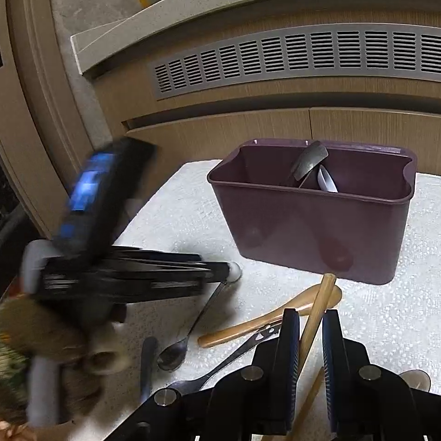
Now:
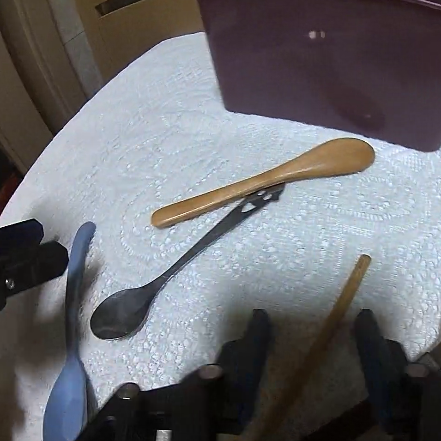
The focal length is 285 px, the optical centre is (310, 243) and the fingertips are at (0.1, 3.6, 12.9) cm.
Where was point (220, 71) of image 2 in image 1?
[233, 234]
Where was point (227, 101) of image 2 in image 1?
[241, 250]
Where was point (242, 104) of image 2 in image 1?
[252, 253]
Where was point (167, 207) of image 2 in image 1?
[207, 334]
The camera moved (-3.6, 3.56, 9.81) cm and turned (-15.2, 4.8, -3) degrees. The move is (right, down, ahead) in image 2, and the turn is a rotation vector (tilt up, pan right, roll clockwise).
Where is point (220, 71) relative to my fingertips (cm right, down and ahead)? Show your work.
Same point in image 1: (233, 234)
Lens distortion: too large to triangulate
Depth ~ 17.4 cm
Right of the camera ~ -6.7 cm
Down from the camera ~ -12.6 cm
Offset = (right, down, depth) - fingertips = (-6.7, -12.6, 17.4) - (0.1, 3.6, 12.9) = (-6.8, -16.2, 4.5) cm
Between the fingers? no
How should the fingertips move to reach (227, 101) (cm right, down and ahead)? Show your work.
Same point in image 1: (241, 250)
Lens distortion: too large to triangulate
Depth ~ 19.9 cm
Right of the camera ~ -6.6 cm
Down from the camera ~ -11.2 cm
Offset = (right, down, depth) - fingertips = (-6.6, -11.2, 19.9) - (0.1, 3.6, 12.9) = (-6.7, -14.8, 7.0) cm
Between the fingers? no
